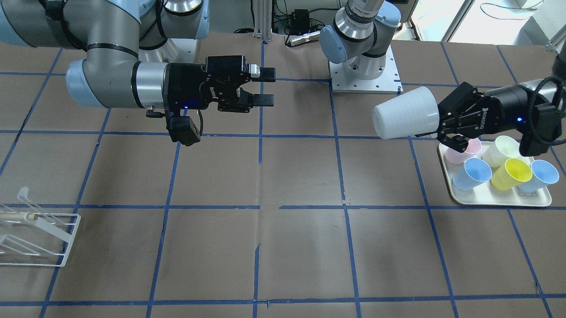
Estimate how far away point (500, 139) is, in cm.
92.1
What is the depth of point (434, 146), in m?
0.982
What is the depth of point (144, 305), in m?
0.717
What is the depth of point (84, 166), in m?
0.890
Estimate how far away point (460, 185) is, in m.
0.893
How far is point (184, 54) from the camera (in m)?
1.112
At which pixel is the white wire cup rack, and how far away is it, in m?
(29, 236), 0.780 m
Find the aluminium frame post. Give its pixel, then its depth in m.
(262, 9), 1.092 m
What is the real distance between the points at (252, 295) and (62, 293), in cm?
44.3
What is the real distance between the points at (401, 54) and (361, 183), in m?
0.600
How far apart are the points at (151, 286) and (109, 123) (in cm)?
52.6
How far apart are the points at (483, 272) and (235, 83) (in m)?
0.784
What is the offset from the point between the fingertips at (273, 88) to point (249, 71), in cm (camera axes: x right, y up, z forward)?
-3.5, 1.1, -6.0
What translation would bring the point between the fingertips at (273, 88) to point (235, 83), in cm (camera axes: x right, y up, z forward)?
-5.8, -0.5, -4.8
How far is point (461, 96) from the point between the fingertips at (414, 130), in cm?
8.6
